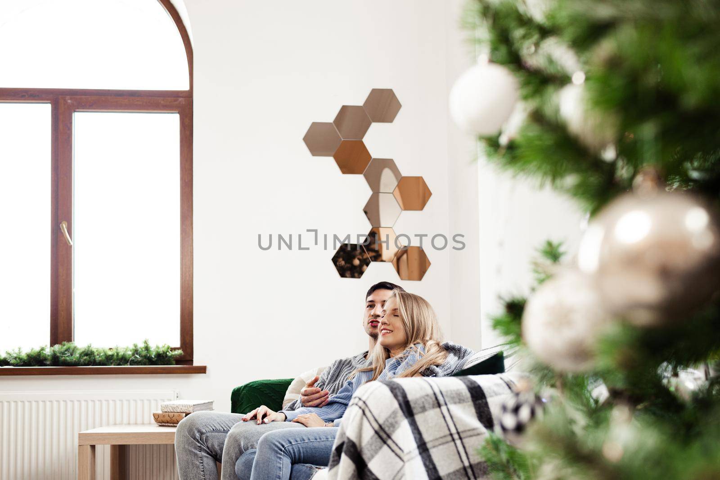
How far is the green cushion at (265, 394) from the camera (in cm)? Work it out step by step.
Endpoints: (231, 412), (293, 379)
True size ≈ 32.6 cm
Size in pixels = √((293 − 231)² + (412 − 379)²) = 70 px
Focal length ≈ 610 px
Depth = focal length × true size / size in pixels = 610 × 32.6 / 70 = 284.1 cm
